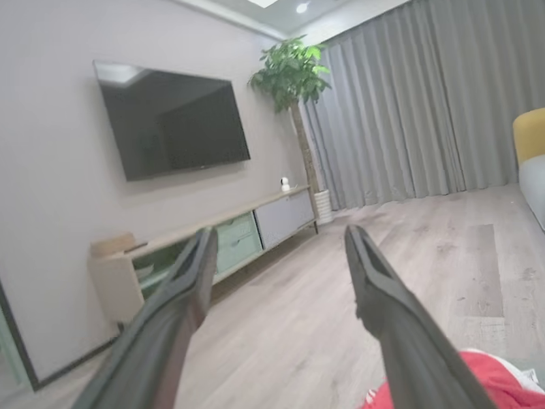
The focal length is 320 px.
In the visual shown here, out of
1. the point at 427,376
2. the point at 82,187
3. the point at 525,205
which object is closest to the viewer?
the point at 427,376

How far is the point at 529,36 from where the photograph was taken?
9.299 feet

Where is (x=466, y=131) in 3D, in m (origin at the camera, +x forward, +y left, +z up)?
(3.273, -2.032, 0.765)

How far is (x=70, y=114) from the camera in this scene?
1.810 meters

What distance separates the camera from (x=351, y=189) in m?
4.096

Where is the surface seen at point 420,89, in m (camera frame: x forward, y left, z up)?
(3.423, -1.604, 1.254)

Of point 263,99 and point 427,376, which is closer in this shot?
point 427,376

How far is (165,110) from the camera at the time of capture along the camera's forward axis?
222.8cm

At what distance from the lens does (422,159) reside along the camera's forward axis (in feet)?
11.669

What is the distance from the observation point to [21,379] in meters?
1.639

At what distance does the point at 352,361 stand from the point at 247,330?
0.611 m

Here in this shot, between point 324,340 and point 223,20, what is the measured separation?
2942 mm

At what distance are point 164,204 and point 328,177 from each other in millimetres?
2530

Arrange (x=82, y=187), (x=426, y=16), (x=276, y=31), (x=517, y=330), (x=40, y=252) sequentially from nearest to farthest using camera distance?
(x=517, y=330), (x=40, y=252), (x=82, y=187), (x=426, y=16), (x=276, y=31)

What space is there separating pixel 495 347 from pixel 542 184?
1057mm

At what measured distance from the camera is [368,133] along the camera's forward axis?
383.2 centimetres

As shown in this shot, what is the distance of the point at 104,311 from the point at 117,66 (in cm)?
148.1

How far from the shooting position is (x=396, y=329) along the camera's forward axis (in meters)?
0.070

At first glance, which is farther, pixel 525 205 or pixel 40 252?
pixel 525 205

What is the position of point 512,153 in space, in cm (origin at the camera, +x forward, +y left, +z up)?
(306.8, -238.8, 50.5)

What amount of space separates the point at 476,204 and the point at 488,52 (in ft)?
5.096

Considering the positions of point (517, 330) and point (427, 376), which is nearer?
point (427, 376)

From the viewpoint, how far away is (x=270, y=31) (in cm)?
368.0
